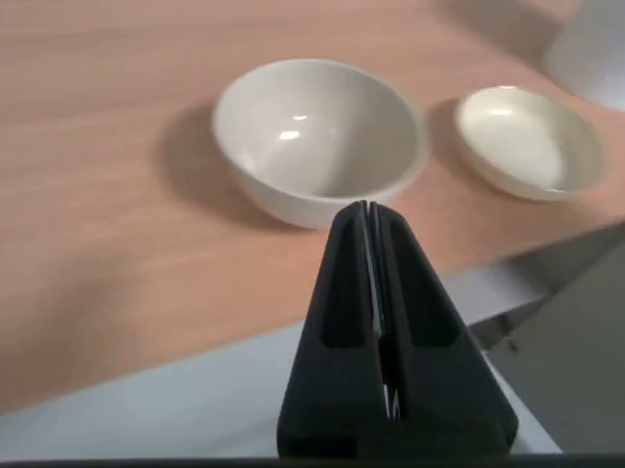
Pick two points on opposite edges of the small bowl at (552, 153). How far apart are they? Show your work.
Real span ≈ 14.2 cm
Edges: (455, 121), (606, 171)
Span in pixels = √((606 − 455)² + (171 − 121)²) = 159 px
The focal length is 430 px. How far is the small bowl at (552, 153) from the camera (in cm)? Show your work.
Distance from the camera = focal length × real span ÷ span in pixels = 430 × 14.2 ÷ 159 = 38.4 cm
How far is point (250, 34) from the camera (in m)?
0.459
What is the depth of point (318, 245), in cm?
31.7
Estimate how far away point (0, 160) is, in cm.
31.7
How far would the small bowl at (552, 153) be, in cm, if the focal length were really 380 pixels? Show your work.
Distance from the camera = focal length × real span ÷ span in pixels = 380 × 14.2 ÷ 159 = 33.9 cm
